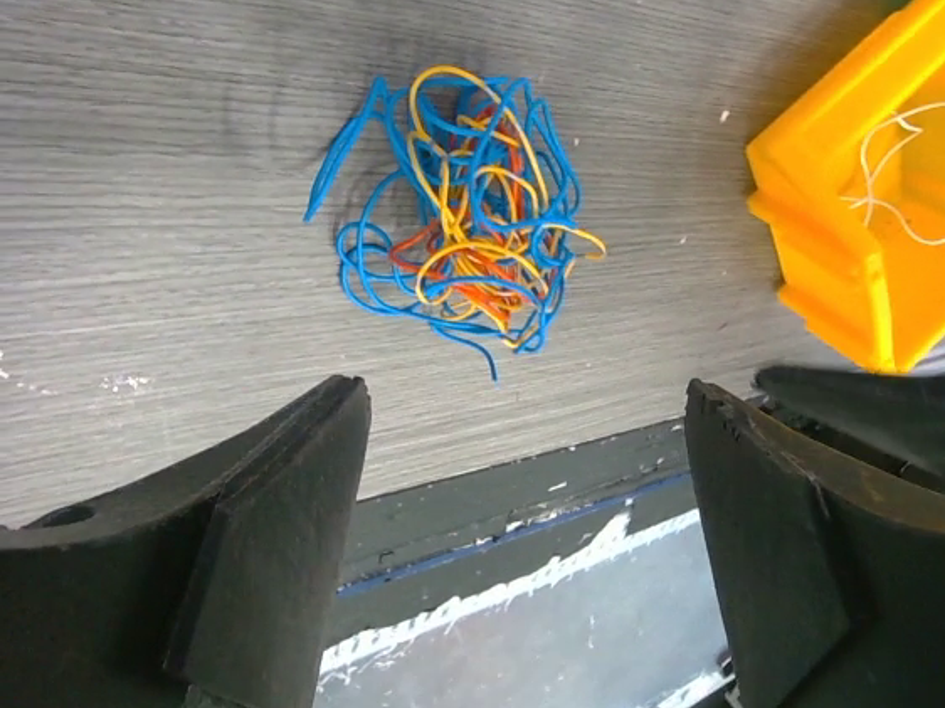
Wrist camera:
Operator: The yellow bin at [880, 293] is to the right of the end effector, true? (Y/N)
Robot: Y
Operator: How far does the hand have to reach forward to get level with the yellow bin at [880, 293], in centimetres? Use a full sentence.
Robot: The forward offset of the yellow bin at [880, 293] from the gripper's fingertips along the tool axis is 11.1 cm.
